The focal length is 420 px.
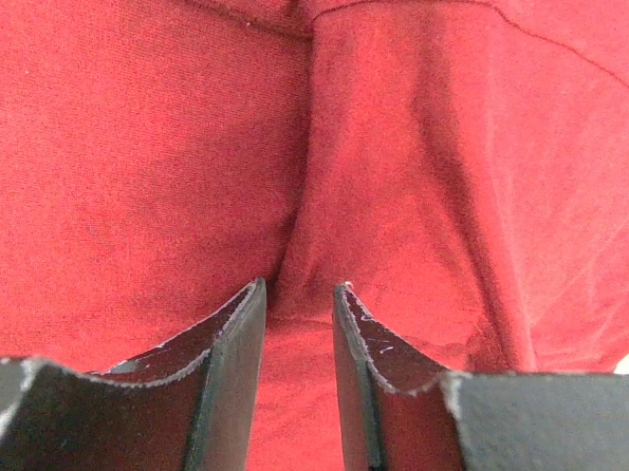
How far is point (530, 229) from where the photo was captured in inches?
7.71

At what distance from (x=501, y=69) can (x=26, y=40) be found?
152mm

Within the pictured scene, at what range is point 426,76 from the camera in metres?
0.140

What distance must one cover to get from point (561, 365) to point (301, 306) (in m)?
0.189

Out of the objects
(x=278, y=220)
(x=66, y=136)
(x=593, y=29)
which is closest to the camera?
(x=66, y=136)

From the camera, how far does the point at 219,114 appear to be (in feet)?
0.407

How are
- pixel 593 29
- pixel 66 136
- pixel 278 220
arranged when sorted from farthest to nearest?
pixel 593 29, pixel 278 220, pixel 66 136

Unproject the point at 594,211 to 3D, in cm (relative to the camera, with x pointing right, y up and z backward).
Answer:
(14.3, 1.2, -20.9)

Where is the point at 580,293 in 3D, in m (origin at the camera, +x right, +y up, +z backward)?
(0.150, -0.032, -0.230)

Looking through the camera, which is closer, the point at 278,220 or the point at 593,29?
the point at 278,220

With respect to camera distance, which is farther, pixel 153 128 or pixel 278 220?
pixel 278 220

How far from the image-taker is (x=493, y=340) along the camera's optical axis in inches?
7.80

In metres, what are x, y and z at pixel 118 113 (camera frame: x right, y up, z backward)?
(-0.054, 0.034, -0.114)

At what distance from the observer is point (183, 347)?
0.086 metres

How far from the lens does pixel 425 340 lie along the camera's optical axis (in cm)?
19.1

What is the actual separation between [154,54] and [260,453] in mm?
163

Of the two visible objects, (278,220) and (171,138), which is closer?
(171,138)

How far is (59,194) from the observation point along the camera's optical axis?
0.115 m

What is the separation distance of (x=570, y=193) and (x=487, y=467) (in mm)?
206

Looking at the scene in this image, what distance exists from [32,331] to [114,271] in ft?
0.100

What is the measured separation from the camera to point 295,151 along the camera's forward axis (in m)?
0.137

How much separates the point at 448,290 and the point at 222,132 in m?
0.119

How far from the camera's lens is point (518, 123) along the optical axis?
0.556ft
